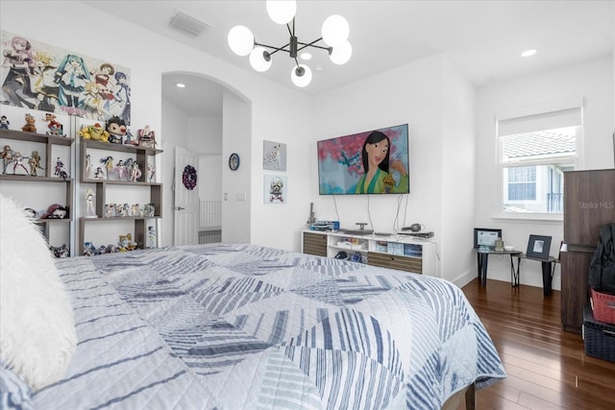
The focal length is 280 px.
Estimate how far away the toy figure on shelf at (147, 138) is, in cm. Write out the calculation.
Edges: (147, 125), (147, 147)
Actual size ~ 22.1 cm
Apparent size = 147 - 125 = 22 px
Distance from the camera = focal length * actual size / apparent size = 280 * 22.1 / 22 = 281.3 cm
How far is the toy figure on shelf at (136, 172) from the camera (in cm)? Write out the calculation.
Edges: (136, 161), (134, 181)
Actual size ~ 19.4 cm
Apparent size = sqrt((136 - 134)**2 + (181 - 161)**2) = 20 px
Distance from the camera = focal length * actual size / apparent size = 280 * 19.4 / 20 = 271.6 cm
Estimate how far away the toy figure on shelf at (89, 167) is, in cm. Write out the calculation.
Edges: (88, 153), (88, 179)
Actual size ~ 23.3 cm
Apparent size = 179 - 153 = 26 px
Distance from the camera = focal length * actual size / apparent size = 280 * 23.3 / 26 = 250.9 cm
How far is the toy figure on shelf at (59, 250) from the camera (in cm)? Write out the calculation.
Edges: (50, 250), (69, 250)
Actual size ~ 16.3 cm
Apparent size = 69 - 50 = 19 px
Distance from the camera = focal length * actual size / apparent size = 280 * 16.3 / 19 = 240.2 cm
